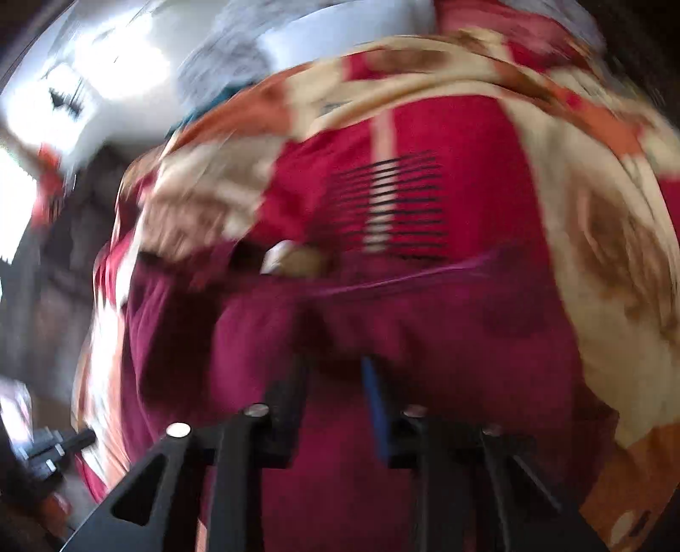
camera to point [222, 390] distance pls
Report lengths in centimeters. About 13.3 cm from the camera.
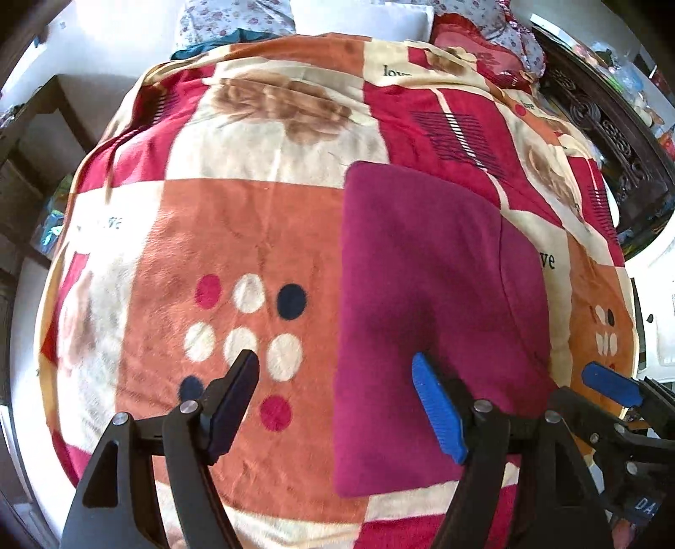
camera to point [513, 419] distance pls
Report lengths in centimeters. About 6.4 cm from the camera.
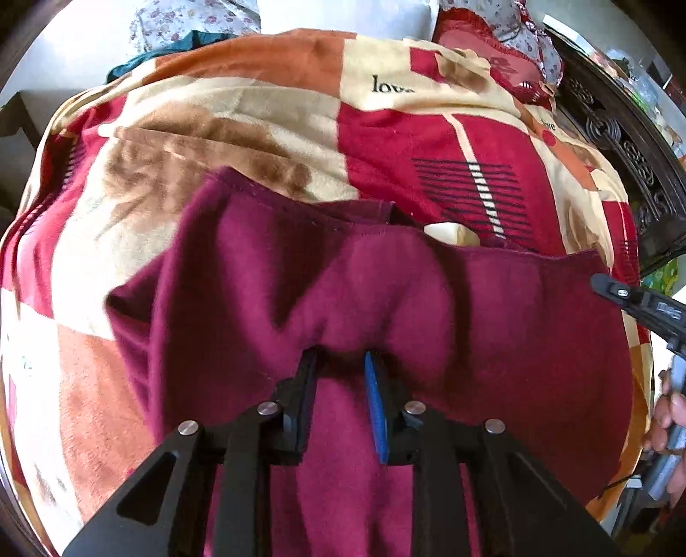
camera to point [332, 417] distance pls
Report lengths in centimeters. About 11.6 cm from the camera.
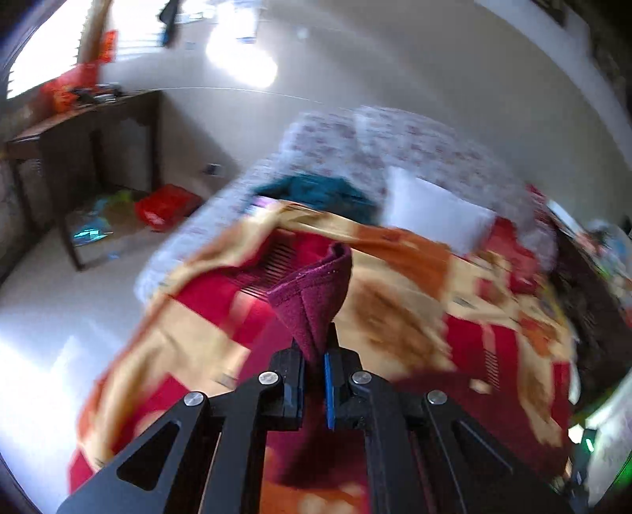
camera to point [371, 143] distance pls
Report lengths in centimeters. About 74.5 cm from the camera.
